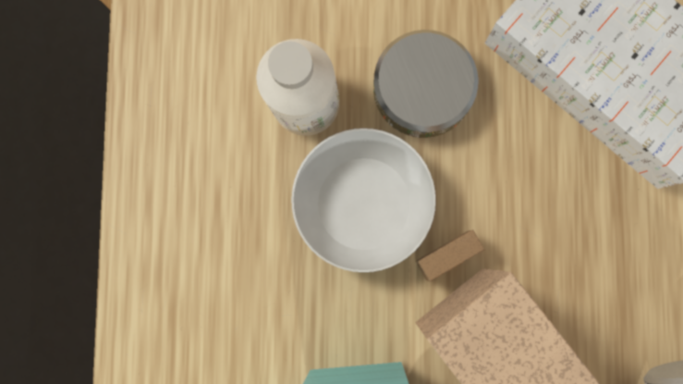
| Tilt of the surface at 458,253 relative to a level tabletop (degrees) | 0 |
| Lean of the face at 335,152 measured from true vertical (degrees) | 27 |
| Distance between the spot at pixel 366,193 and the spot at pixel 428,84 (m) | 0.104 |
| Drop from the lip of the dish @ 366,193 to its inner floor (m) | 0.042 |
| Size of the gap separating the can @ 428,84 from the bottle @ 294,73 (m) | 0.029 |
